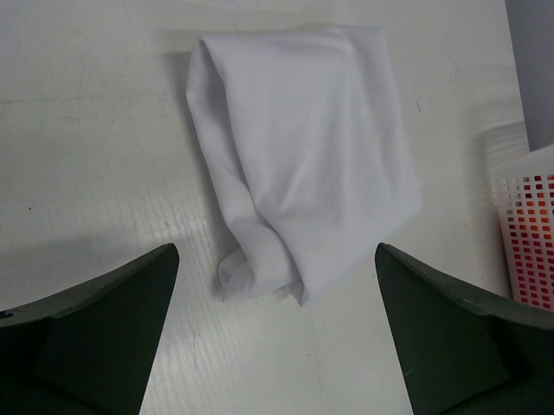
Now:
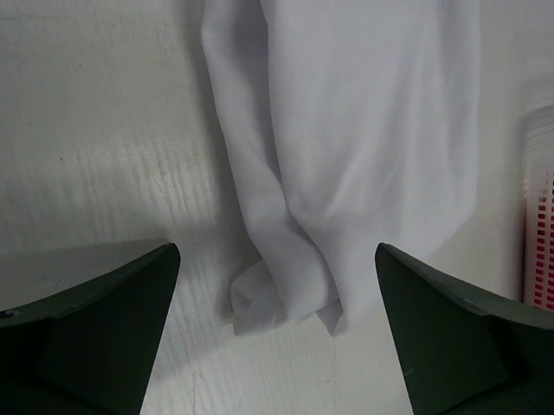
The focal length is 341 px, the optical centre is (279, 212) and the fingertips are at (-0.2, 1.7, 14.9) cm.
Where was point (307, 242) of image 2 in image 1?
[271, 230]
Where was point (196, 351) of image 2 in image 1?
[194, 314]
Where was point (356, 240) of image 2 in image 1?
[307, 226]
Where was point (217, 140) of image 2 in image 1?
[203, 164]
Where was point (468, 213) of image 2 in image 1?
[413, 210]
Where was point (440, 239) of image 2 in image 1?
[386, 228]
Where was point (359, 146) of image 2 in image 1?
[303, 159]
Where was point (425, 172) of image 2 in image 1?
[363, 176]
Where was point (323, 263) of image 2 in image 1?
[283, 244]
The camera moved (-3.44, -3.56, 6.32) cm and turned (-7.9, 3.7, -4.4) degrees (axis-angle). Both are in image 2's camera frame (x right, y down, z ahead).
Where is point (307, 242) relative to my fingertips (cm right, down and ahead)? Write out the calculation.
In image 1: (271, 230)
Lens distortion: small
Corrected for the turn = (271, 230) rotated by (7.9, -3.7, 4.4) degrees = (249, 181)
Shift in y = 181 - 242 = -61 px
Pixels from centre = 181 - 212 = -31 px
Depth = (focal length × move down - pixels from centre × move ahead) / shift = (341 × (-3.56) - (-31) × 6.32) / (-61) = (-1213.96 - (-195.92)) / (-61) = -1018.04 / (-61) = 16.7 cm
Right of the camera = (x - centre x) × depth / focal length = (307 - 279) × 16.7 / 341 = 1.4 cm
Down from the camera = (y - centre y) × depth / focal length = (242 - 212) × 16.7 / 341 = 1.5 cm
Offset = (right, down, depth) - fingertips = (1.4, 1.5, 16.7) - (-0.2, 1.7, 14.9) = (1.6, -0.2, 1.8) cm
Between the fingers? maybe
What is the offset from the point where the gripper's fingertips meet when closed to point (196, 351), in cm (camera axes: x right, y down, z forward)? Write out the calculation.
In image 1: (194, 314)
Lens distortion: small
Corrected for the turn = (194, 314) rotated by (7.9, -3.7, 4.4) degrees = (167, 258)
Shift in y = 258 - 351 = -93 px
Pixels from centre = 258 - 212 = 46 px
Depth = (focal length × move down - pixels from centre × move ahead) / shift = (341 × (-3.56) - 46 × 6.32) / (-93) = (-1213.96 - 290.72) / (-93) = -1504.68 / (-93) = 16.2 cm
Right of the camera = (x - centre x) × depth / focal length = (196 - 279) × 16.2 / 341 = -3.9 cm
Down from the camera = (y - centre y) × depth / focal length = (351 - 212) × 16.2 / 341 = 6.6 cm
Offset = (right, down, depth) - fingertips = (-3.9, 6.6, 16.2) - (-0.2, 1.7, 14.9) = (-3.7, 4.9, 1.3) cm
Between the fingers? no
